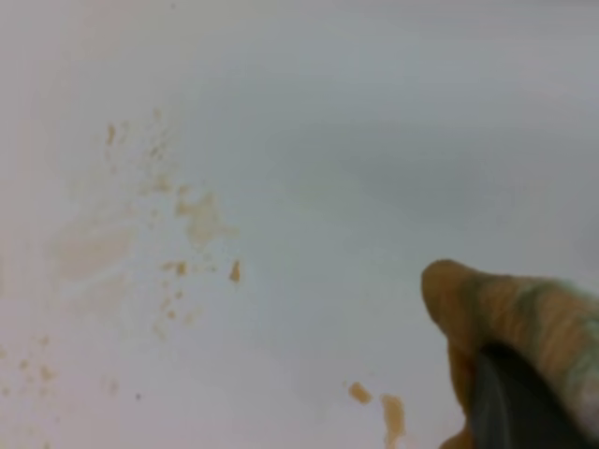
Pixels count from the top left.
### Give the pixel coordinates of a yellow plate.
Not in frame.

